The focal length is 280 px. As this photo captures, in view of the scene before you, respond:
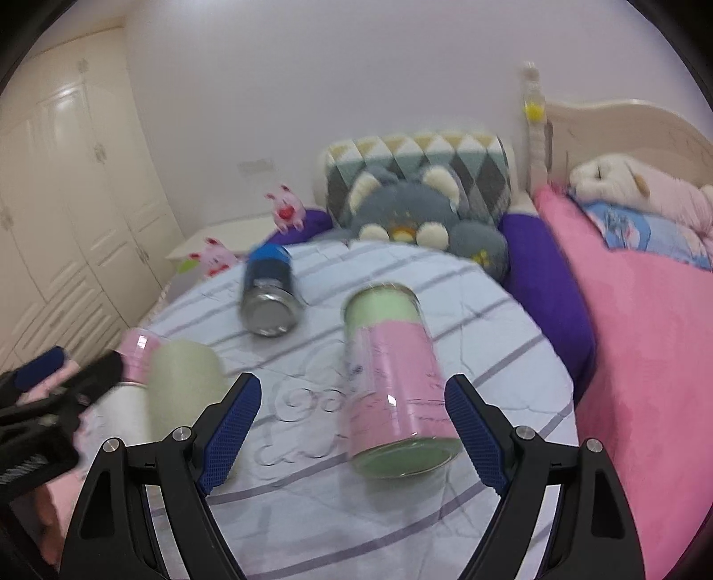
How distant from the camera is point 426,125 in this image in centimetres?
84.9

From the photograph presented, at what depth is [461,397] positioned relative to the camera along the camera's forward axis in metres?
0.10

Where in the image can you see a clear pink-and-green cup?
(394, 384)

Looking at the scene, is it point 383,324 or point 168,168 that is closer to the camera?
point 383,324

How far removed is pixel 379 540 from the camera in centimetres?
12.1

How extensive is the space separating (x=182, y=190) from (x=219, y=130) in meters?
0.60

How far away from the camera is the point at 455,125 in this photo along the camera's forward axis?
808 millimetres

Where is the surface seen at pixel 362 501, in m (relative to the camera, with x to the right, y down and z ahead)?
(0.007, 0.125, 0.144)

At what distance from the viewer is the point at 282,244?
822mm

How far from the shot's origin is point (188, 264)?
3.944 ft

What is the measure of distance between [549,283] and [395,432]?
19.91 inches

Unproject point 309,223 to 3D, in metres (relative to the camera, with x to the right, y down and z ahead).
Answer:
(-0.144, -0.280, 0.902)

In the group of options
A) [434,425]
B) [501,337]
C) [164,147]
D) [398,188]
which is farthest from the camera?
[164,147]

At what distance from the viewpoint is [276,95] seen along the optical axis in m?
0.93

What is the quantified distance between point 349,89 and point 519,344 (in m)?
1.10

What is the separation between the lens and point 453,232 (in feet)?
2.38

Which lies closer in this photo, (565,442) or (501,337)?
(565,442)

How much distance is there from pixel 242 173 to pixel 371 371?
147.9 centimetres
